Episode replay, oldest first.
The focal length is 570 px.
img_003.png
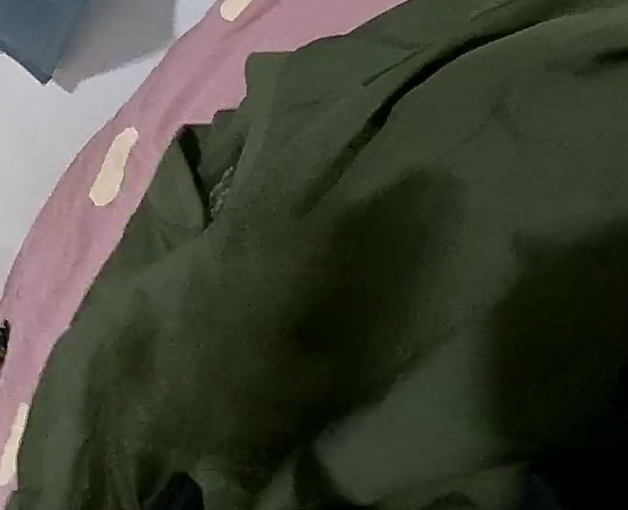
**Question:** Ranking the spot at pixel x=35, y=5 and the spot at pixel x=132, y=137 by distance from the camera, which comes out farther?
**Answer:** spot at pixel x=35, y=5

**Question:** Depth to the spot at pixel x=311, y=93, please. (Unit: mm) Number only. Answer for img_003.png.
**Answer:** 302

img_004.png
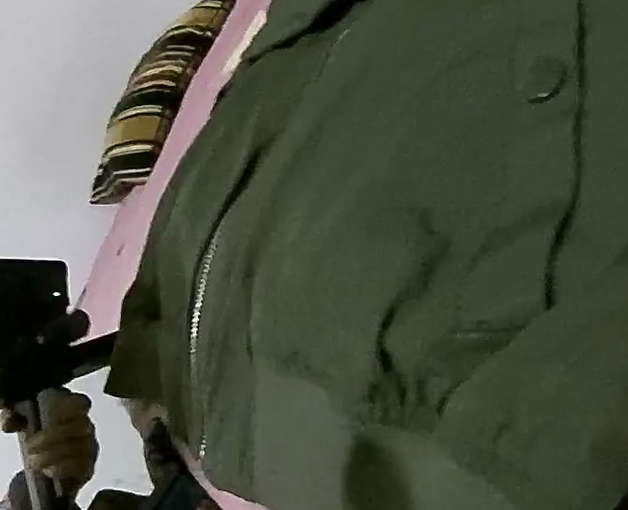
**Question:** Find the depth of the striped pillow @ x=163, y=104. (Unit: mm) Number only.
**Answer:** 940

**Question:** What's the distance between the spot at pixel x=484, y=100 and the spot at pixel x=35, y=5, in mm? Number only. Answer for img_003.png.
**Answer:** 820

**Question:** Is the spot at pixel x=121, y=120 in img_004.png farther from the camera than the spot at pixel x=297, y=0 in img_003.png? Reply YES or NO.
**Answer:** YES

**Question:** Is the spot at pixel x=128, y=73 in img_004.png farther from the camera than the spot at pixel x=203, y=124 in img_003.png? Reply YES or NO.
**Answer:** YES

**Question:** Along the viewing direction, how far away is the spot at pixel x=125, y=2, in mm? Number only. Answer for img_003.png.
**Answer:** 835

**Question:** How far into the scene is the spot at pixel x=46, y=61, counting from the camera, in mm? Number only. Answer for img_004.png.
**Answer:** 1213

